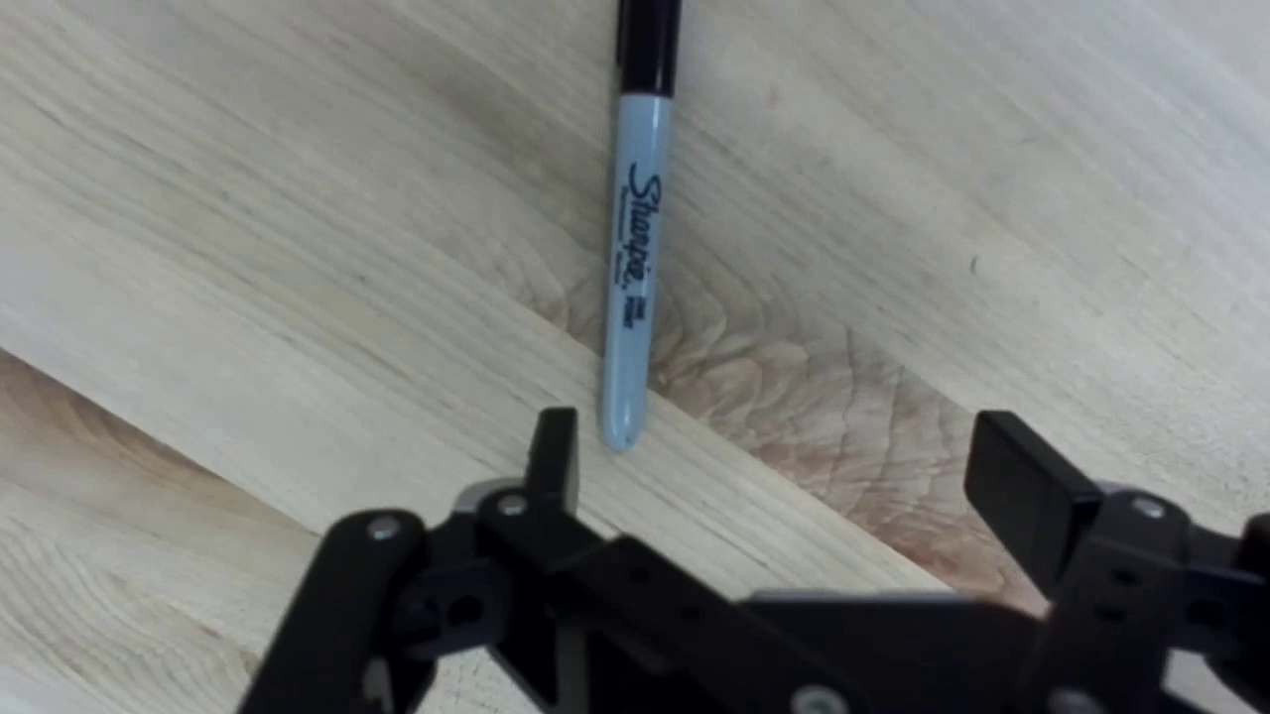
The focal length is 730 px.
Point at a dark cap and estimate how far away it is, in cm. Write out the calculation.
Pixel: (646, 80)
Edges: (617, 44), (677, 48)
Size in the image = sqrt((677 - 617)^2 + (48 - 44)^2) = 60 px
Real size: about 1.4 cm
Distance from the camera = focal length * real size / size in the image = 730 * 1.4 / 60 = 17.0 cm
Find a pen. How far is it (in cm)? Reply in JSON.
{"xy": [641, 130], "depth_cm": 16.7}
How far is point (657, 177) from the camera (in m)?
0.171
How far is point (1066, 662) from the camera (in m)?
0.075
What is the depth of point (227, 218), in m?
0.181
